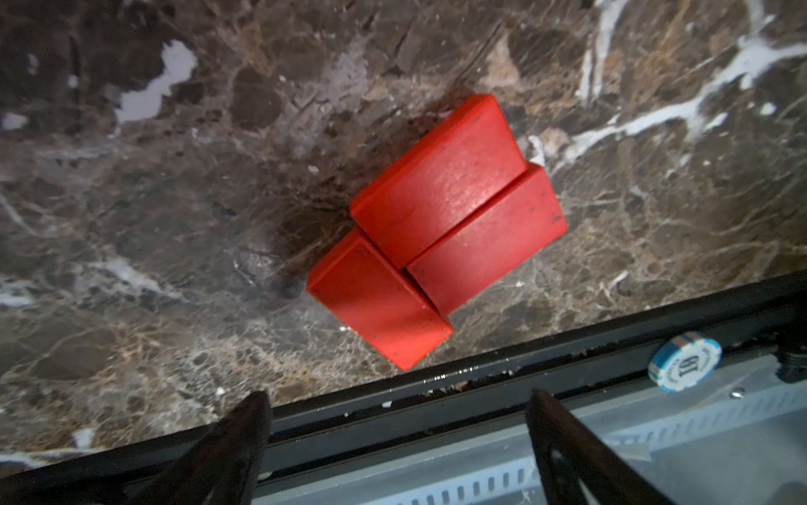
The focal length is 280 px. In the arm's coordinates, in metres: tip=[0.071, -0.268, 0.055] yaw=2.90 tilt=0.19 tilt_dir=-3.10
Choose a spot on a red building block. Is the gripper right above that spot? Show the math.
Red building block: pixel (357, 285)
Going straight down, the gripper lands at: (384, 342)
Gap right in the picture ≈ -0.010 m
Gap up in the picture ≈ 0.027 m
Picture right, in the arm's axes = (cos(yaw), sin(yaw)) = (cos(2.90), sin(2.90)) = (-0.971, 0.239)
Picture up, in the arm's axes = (-sin(yaw), cos(yaw)) = (-0.239, -0.971)
Move = gap right × picture right + gap up × picture up = -0.010 × (-0.971, 0.239) + 0.027 × (-0.239, -0.971) = (0.003, -0.029) m
Target = tip + move = (0.071, -0.268) + (0.003, -0.029) = (0.074, -0.297) m
Distance to move = √(0.003² + (-0.029)²) = 0.029 m
Lined up (within 0.02 m)? 0.029 ≥ 0.02, so no
